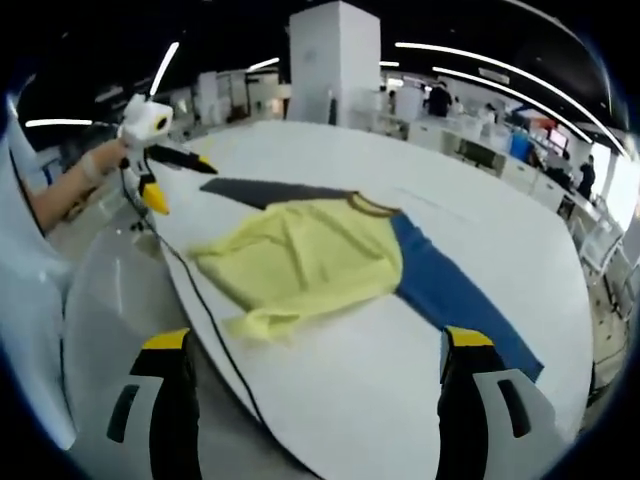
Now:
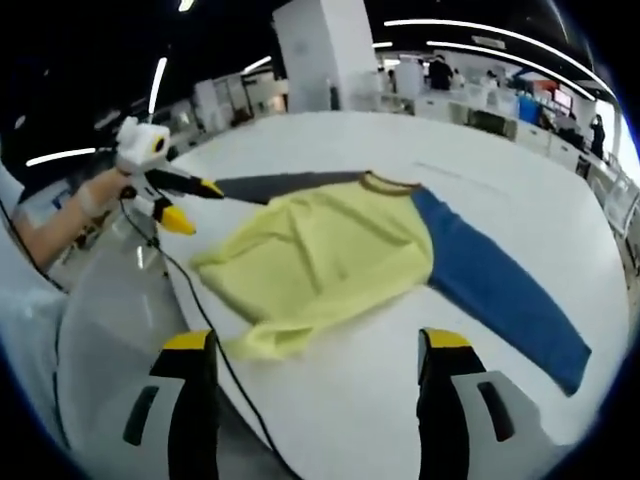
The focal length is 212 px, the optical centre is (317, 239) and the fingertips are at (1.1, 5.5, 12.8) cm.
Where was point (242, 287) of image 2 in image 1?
[238, 278]
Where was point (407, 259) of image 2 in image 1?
[379, 271]
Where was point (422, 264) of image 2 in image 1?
[392, 277]
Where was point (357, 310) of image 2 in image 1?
[336, 306]
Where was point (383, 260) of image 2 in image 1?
[360, 270]
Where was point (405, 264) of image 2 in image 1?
[377, 275]
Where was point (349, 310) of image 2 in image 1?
[329, 305]
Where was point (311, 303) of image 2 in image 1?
[298, 297]
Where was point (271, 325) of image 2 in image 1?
[266, 309]
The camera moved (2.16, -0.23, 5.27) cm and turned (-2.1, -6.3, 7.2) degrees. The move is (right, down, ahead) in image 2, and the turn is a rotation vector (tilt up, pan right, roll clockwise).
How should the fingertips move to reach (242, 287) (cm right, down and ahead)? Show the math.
Same point in image 1: (238, 278)
Lens distortion: small
With the camera's turn undone = (238, 278) rotated by (2.1, 6.3, -7.2) degrees = (269, 277)
Parallax in x = 269 - 242 = 27 px
Pixels from centre = 269 - 317 = -48 px
Depth = (focal length · move right - pixels from centre · move ahead) / parallax = (212 · 2.16 - (-48) · 5.27) / 27 = (457.92 - (-252.96)) / 27 = 710.88 / 27 = 26.3 cm
Right of the camera ≈ -9.8 cm
Down from the camera ≈ 6.3 cm
From the fingertips = (right, down, depth) - fingertips = (-9.8, 6.3, 26.3) - (1.1, 5.5, 12.8) = (-10.9, 0.8, 13.5) cm
Would closing now pinch that exact spot? no
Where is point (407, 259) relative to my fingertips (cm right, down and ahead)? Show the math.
Same point in image 1: (379, 271)
Lens distortion: small
With the camera's turn undone = (379, 271) rotated by (2.1, 6.3, -7.2) degrees = (408, 254)
Parallax in y = 254 - 259 = -5 px, too small to triangulate
Estimated depth ≈ 24.6 cm
Right of the camera ≈ 11.2 cm
Down from the camera ≈ 2.4 cm
From the fingertips = (right, down, depth) - fingertips = (11.2, 2.4, 24.6) - (1.1, 5.5, 12.8) = (10.1, -3.1, 11.8) cm
Would closing now pinch that exact spot? no
